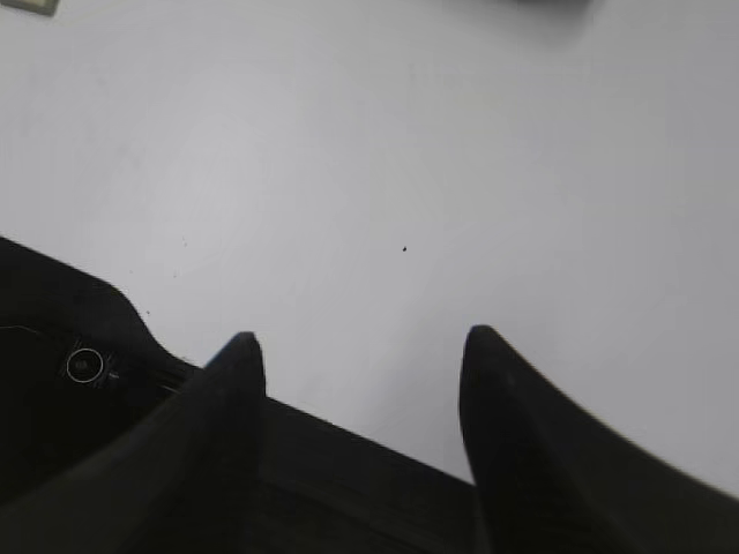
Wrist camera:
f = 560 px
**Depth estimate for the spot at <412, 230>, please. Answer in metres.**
approx. 0.366 m

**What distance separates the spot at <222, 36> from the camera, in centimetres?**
approx. 37.2 cm

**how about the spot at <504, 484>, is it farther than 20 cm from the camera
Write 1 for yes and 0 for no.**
0

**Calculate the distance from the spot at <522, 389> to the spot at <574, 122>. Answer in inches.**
approx. 13.7 in

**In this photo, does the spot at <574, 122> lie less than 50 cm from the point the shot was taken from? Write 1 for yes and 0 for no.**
1

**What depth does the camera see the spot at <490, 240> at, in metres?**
approx. 0.372 m

